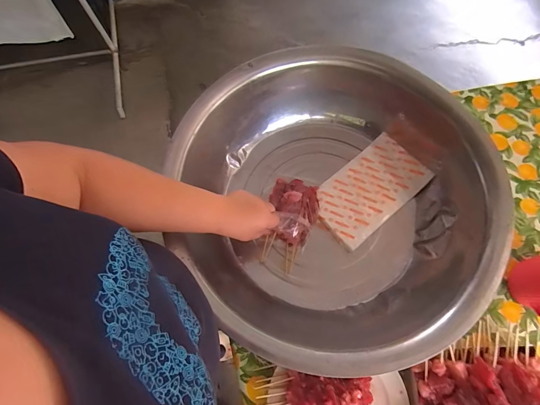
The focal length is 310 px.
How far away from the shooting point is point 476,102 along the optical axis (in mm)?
776

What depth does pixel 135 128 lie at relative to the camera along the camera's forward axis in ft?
5.08

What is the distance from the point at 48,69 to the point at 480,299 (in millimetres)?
2014

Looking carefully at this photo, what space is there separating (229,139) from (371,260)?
0.40 metres

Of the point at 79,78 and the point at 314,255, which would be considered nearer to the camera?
the point at 314,255

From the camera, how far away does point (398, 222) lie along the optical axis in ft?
2.17

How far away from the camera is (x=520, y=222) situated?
2.229ft

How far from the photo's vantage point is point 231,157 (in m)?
0.69

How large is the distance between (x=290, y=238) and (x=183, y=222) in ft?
0.79

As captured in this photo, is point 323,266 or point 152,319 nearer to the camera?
point 152,319

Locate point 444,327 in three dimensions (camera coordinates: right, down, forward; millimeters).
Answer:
(268, 193, 470)

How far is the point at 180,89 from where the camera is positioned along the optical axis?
1.76 meters

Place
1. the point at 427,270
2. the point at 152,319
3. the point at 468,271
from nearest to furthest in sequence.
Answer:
the point at 152,319, the point at 468,271, the point at 427,270

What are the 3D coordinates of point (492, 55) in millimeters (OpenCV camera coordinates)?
(1206, -796, 1654)

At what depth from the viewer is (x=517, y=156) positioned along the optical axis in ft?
2.39

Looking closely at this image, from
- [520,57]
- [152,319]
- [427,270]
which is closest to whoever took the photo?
[152,319]

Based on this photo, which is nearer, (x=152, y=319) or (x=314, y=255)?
(x=152, y=319)

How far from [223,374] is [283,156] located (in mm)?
940

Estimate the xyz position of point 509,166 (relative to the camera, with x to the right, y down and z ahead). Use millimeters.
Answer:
(567, -84, 723)

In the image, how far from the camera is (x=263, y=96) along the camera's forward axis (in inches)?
26.28

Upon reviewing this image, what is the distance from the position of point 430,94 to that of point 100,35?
64.46 inches

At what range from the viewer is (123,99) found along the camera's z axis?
1582 mm

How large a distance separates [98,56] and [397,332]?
1.82 m
